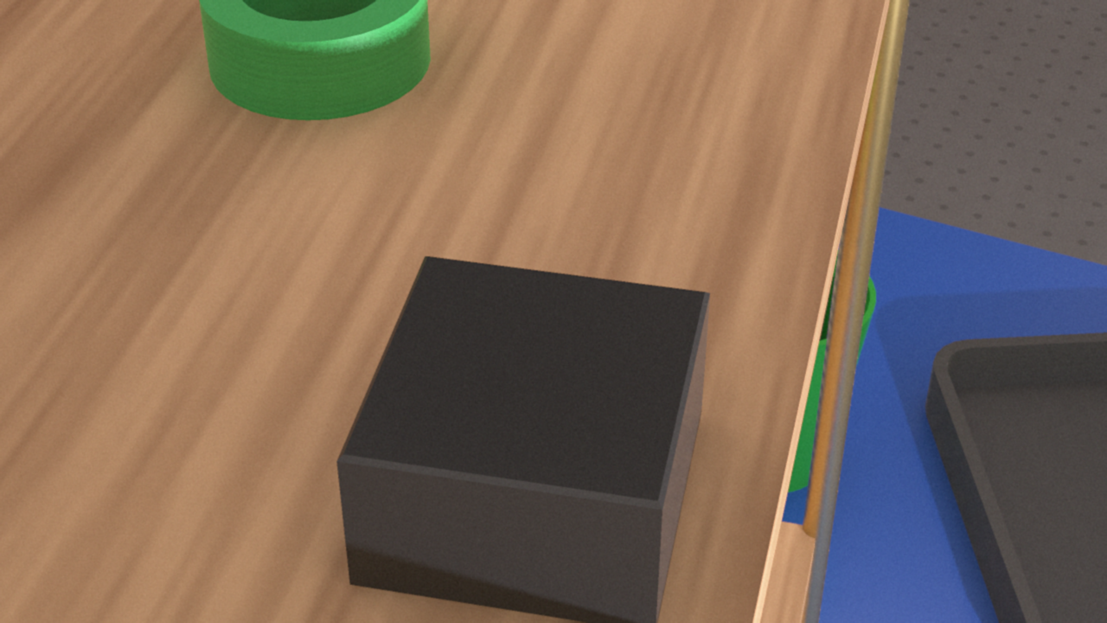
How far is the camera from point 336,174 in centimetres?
35.8

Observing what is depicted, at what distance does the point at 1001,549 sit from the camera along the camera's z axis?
0.832 meters

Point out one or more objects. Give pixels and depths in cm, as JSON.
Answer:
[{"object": "block", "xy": [527, 442], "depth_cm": 25.7}]

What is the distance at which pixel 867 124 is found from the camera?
0.469m

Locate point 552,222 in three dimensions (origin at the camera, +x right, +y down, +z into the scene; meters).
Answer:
(0.000, -0.017, 0.345)

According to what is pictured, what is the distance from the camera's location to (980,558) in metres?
0.864

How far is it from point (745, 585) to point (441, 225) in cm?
10.6

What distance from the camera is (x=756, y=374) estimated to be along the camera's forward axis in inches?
12.24

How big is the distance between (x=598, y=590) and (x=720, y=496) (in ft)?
0.117

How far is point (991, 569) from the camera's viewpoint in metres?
0.847

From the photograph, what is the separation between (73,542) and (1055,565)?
2.205 feet

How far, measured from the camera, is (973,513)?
872 millimetres

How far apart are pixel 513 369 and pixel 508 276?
0.075ft

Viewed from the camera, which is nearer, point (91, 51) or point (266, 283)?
point (266, 283)

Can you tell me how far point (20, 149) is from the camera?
365 millimetres

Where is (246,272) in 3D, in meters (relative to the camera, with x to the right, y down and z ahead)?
(-0.058, -0.007, 0.333)

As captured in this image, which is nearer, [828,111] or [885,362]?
[828,111]

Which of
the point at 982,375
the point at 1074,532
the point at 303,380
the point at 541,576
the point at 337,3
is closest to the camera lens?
the point at 541,576
